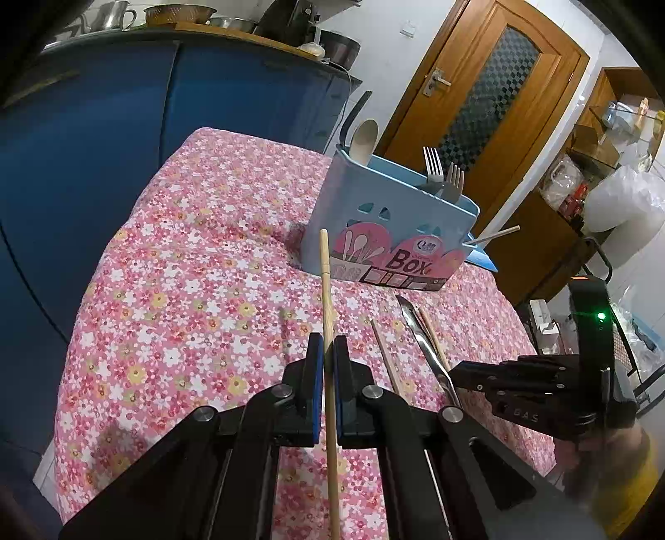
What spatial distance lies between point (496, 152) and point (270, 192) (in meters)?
1.457

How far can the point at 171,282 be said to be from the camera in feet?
0.566

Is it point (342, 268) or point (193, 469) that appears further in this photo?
point (342, 268)

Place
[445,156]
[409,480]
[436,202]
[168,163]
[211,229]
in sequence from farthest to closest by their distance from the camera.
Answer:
1. [445,156]
2. [168,163]
3. [211,229]
4. [436,202]
5. [409,480]

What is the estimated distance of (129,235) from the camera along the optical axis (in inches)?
7.00

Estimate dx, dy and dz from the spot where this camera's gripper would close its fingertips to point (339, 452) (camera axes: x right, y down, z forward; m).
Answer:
(0.005, 0.079, 0.007)

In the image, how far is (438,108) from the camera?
3.481 feet

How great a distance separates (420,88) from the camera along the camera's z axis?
1015 millimetres

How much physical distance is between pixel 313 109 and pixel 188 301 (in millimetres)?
1114

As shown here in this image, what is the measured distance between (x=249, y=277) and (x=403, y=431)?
17.8cm

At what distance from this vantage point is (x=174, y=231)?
204 millimetres

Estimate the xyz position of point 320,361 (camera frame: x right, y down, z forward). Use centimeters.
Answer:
(-0.5, 3.5, 10.2)

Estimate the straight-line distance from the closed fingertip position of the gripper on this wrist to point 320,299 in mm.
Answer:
92

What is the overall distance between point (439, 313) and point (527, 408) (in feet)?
0.548

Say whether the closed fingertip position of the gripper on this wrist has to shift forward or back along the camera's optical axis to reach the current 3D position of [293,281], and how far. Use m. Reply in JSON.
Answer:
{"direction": "forward", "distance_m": 0.094}

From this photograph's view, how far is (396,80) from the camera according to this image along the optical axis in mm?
1114

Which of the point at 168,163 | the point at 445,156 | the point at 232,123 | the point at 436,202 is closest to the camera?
the point at 436,202

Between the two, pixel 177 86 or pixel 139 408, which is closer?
pixel 139 408

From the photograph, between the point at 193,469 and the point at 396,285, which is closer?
the point at 193,469

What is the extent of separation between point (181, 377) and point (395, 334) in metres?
0.181

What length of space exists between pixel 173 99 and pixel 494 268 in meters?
0.731

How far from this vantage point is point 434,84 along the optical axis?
974mm

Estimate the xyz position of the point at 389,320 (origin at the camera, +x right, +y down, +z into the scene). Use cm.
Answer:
(5.4, 4.1, 23.6)

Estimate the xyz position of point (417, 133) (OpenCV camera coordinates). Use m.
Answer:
(0.469, -0.788, 1.186)

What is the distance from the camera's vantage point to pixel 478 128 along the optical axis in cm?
107.9

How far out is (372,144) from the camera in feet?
0.693

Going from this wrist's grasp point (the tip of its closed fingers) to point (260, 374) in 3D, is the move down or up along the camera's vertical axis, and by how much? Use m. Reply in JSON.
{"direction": "down", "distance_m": 0.030}
